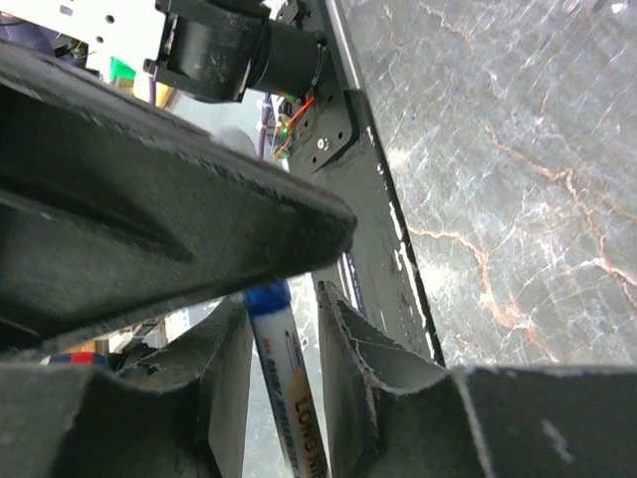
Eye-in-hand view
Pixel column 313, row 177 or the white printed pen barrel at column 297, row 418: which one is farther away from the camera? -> pixel column 313, row 177
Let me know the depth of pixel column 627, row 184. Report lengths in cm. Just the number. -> 21
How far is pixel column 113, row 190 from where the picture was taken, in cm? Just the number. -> 9
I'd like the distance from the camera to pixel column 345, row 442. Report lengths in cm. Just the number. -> 7
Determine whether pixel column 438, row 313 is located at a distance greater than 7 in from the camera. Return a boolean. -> true
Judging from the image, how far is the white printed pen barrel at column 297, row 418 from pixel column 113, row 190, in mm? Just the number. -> 72
